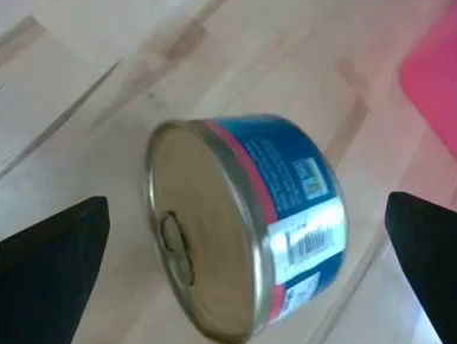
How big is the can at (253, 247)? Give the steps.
Actual size: about 6.8 cm
Edge pixels: (228, 118), (268, 323)
Size in pixels = sqrt((268 - 228)^2 + (323 - 118)^2) = 209 px
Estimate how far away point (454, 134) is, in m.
0.26
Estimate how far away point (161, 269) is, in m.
0.18
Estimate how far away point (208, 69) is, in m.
0.21
